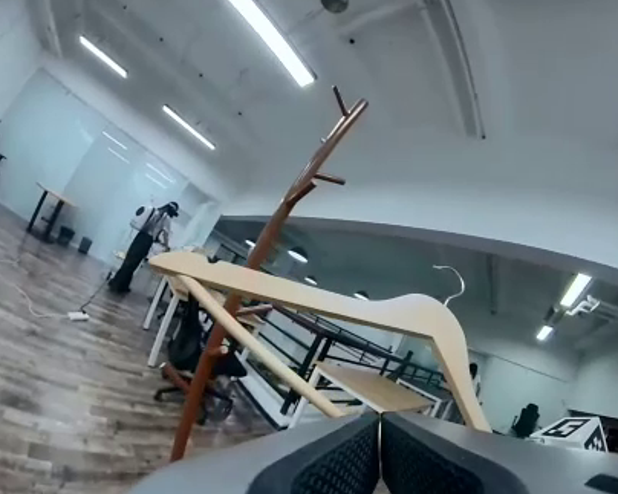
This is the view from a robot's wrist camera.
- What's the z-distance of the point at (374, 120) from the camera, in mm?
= 2946
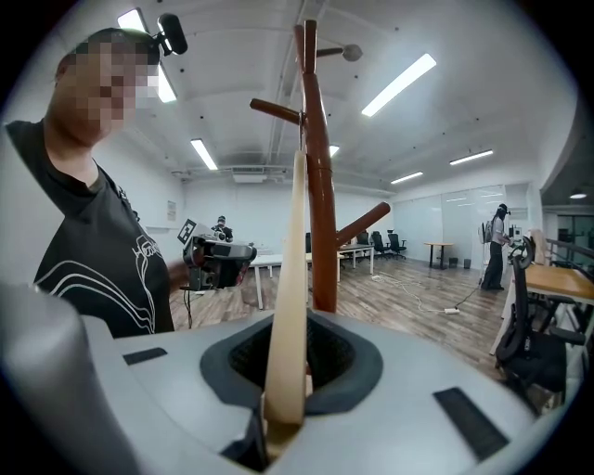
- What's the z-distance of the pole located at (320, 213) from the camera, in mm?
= 151
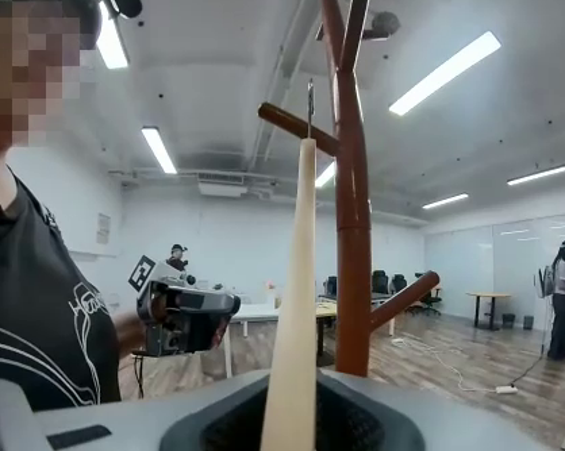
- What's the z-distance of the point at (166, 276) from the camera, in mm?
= 293
